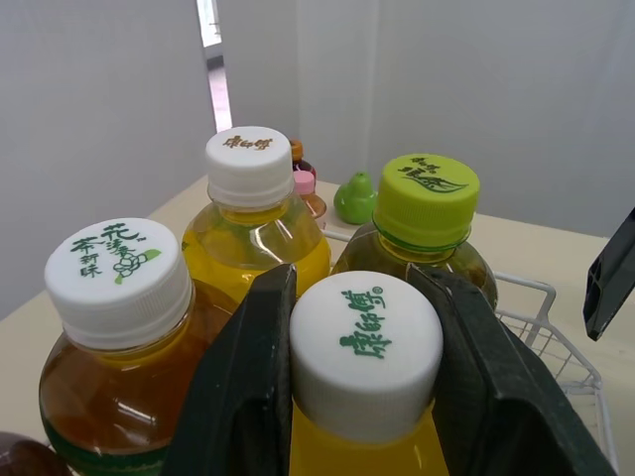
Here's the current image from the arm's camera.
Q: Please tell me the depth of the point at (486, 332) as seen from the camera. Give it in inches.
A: 2.6
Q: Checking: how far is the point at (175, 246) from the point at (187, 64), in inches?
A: 31.5
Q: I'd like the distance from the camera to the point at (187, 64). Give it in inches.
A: 30.6
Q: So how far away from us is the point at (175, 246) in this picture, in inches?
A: 3.8
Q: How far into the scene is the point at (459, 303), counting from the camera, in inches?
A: 2.9
